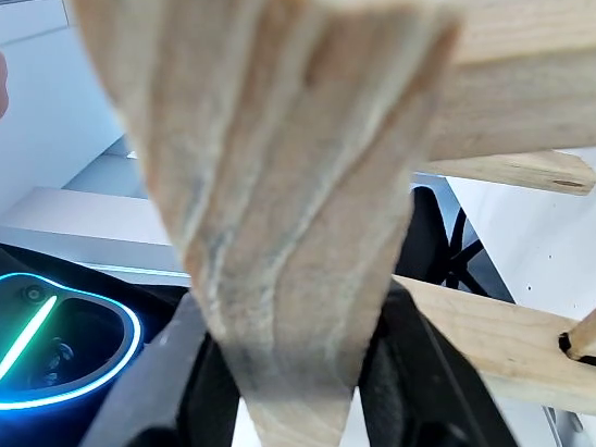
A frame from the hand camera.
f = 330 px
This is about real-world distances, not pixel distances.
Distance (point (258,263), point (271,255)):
0.003 m
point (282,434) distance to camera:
0.100 m
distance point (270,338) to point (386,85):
0.047 m
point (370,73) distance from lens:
0.040 m
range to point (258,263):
0.055 m
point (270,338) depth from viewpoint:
0.062 m
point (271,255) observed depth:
0.055 m
